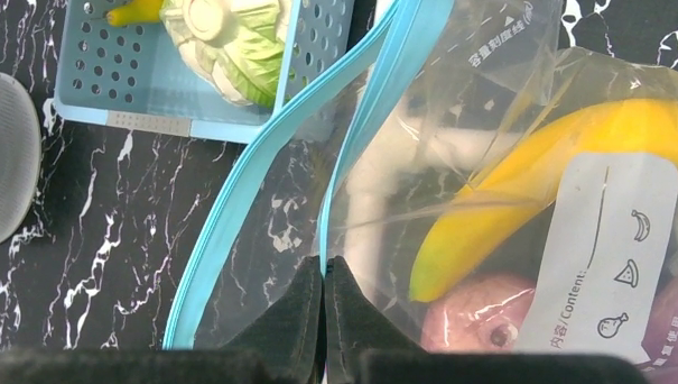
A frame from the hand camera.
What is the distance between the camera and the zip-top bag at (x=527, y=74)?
Around 0.28 m.
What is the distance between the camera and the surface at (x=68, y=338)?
Around 0.47 m.
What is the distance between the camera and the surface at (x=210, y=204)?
Around 0.40 m.
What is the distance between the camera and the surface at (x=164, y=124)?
Around 0.31 m.
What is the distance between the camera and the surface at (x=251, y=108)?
Around 0.37 m.
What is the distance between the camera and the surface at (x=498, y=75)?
Around 0.27 m.
